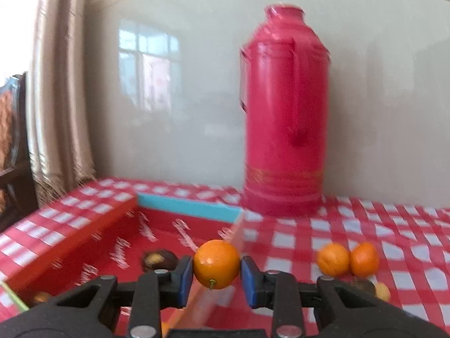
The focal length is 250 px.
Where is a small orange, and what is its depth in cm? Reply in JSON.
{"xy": [216, 261], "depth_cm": 12.0}
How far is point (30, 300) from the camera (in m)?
0.168
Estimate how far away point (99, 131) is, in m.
0.599
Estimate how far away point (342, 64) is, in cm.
36.8
